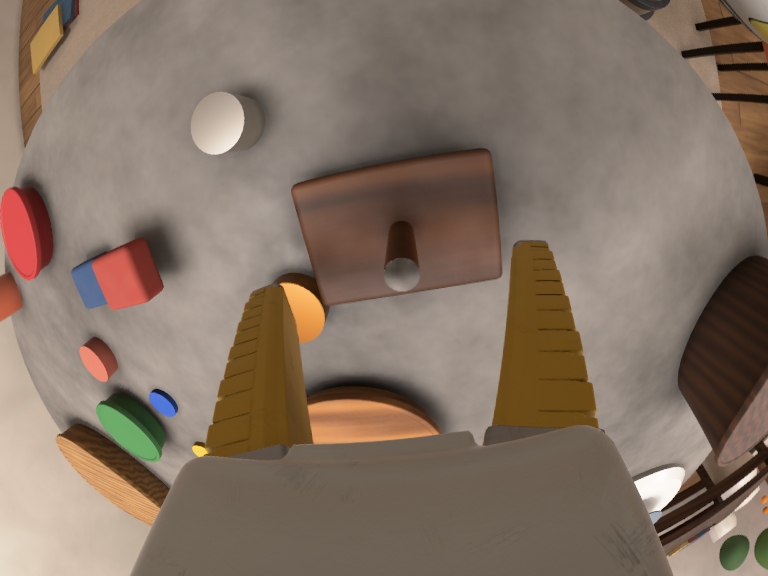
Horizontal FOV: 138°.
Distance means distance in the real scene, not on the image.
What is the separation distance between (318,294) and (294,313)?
0.024 meters

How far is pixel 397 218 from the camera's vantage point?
0.196 m

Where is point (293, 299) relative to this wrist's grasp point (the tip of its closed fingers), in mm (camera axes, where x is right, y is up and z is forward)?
(-76, -10, 65)

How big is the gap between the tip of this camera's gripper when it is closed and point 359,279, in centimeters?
5.3

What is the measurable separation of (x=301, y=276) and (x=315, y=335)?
4.8 centimetres

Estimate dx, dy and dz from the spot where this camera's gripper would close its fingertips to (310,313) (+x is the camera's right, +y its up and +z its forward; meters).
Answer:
(-0.063, -0.021, 0.069)

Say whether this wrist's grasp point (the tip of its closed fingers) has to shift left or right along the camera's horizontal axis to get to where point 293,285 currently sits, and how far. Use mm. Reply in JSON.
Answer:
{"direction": "left", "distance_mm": 74}

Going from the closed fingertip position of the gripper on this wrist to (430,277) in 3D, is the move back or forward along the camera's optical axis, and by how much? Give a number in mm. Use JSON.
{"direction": "forward", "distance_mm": 44}

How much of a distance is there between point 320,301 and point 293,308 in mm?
22

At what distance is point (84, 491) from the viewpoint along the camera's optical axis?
0.930 metres

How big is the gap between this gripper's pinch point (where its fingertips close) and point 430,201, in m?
0.060

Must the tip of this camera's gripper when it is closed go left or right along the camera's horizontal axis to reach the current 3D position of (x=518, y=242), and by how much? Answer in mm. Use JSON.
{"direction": "right", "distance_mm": 60}

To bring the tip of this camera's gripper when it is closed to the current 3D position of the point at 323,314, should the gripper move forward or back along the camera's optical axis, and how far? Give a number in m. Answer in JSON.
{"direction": "forward", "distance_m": 0.069}

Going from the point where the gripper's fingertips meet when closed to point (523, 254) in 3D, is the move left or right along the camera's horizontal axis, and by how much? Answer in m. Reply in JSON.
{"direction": "right", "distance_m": 0.055}

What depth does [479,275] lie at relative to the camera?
0.688 ft

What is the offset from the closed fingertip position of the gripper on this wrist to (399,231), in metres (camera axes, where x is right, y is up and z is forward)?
(0.001, 0.030, 0.005)

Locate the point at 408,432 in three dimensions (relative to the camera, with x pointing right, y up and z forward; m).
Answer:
(0.023, -0.137, 0.280)

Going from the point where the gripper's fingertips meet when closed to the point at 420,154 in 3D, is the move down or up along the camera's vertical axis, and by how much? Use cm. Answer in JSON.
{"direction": "up", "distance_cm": 8.9}

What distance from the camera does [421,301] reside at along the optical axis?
25.1 cm

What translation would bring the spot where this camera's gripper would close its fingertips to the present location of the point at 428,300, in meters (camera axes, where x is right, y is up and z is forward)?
(0.027, -0.011, 0.082)
